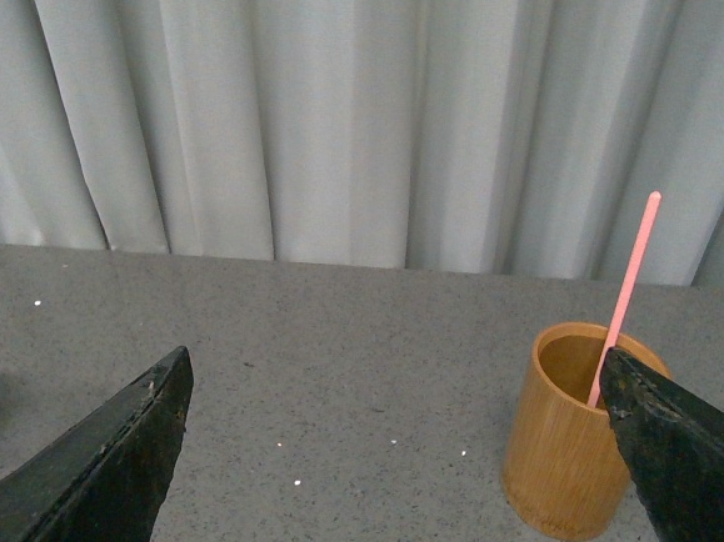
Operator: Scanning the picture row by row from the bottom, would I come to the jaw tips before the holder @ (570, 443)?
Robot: No.
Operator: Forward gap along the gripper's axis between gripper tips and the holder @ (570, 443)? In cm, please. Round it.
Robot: About 12 centimeters.
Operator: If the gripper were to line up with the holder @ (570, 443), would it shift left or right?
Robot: Right.
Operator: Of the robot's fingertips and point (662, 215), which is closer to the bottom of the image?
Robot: The robot's fingertips.
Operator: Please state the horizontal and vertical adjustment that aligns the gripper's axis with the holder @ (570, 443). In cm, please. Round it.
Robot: 13 centimeters to the right / 18 centimeters down.
